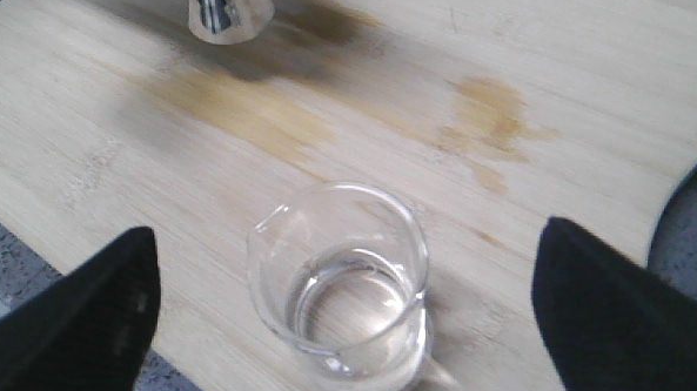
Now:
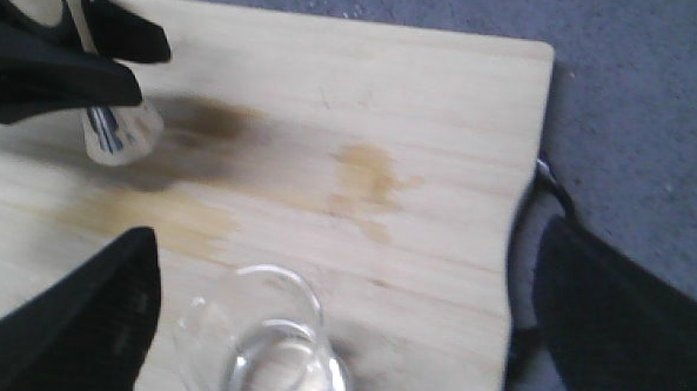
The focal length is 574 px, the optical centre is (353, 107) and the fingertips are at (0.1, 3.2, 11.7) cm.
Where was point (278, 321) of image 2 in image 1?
[363, 249]
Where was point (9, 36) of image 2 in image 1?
out of view
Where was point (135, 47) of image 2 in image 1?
out of view
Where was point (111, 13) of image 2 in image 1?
out of view
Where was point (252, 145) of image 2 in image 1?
[361, 54]
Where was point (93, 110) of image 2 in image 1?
out of view
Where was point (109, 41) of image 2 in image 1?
out of view
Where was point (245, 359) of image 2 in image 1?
[316, 281]
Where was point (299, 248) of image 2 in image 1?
[397, 176]
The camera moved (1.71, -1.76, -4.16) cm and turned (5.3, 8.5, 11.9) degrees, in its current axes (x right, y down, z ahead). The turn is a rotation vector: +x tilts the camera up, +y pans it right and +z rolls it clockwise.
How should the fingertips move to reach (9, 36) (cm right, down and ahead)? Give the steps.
In image 1: out of view, so can't triangulate
Depth ~ 24.1 cm
Right of the camera ~ -14.3 cm
Down from the camera ~ -2.9 cm
From the fingertips = (right, down, depth) - fingertips = (-14.3, -2.9, 24.1) - (0.1, 3.2, 11.7) = (-14.4, -6.1, 12.4) cm
Is that point where the fingertips would close? no
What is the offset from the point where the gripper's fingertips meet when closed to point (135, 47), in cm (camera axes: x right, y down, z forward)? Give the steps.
In image 1: out of view, so can't triangulate
Depth ~ 26.9 cm
Right of the camera = (x - centre x) * depth / focal length = (135 - 353) * 26.9 / 574 = -10.2 cm
Down from the camera = (y - centre y) * depth / focal length = (47 - 107) * 26.9 / 574 = -2.8 cm
From the fingertips = (right, down, depth) - fingertips = (-10.2, -2.8, 26.9) - (0.1, 3.2, 11.7) = (-10.3, -6.0, 15.2) cm
Is that point where the fingertips would close? no
